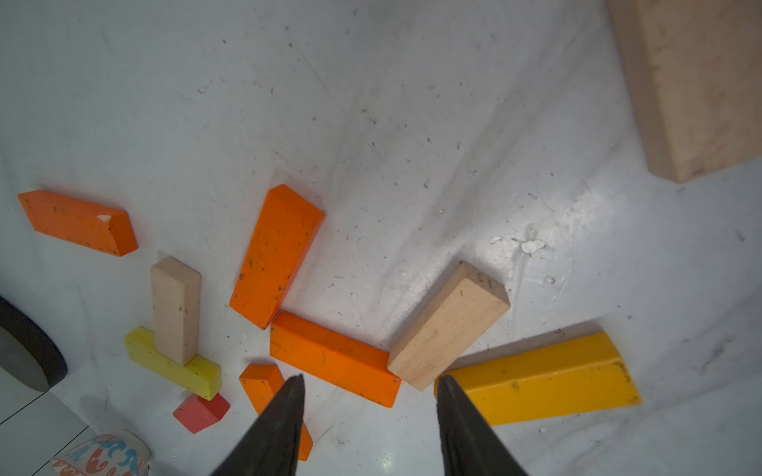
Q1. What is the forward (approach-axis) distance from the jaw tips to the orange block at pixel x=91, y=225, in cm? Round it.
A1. 11

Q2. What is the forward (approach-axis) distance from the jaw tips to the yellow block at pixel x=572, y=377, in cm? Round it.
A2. 2

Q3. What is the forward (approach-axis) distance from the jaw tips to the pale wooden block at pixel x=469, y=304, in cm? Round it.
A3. 4

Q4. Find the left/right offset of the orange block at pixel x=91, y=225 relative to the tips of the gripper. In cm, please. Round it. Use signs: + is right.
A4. -20

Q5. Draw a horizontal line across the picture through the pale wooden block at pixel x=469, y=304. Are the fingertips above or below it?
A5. below

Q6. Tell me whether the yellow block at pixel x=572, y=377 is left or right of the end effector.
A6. right

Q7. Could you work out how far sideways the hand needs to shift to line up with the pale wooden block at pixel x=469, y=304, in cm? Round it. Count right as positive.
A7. 5

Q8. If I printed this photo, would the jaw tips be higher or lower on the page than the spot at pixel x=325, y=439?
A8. higher

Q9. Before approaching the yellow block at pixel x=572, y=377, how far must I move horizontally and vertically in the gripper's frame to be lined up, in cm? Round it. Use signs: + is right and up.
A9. [9, -2]

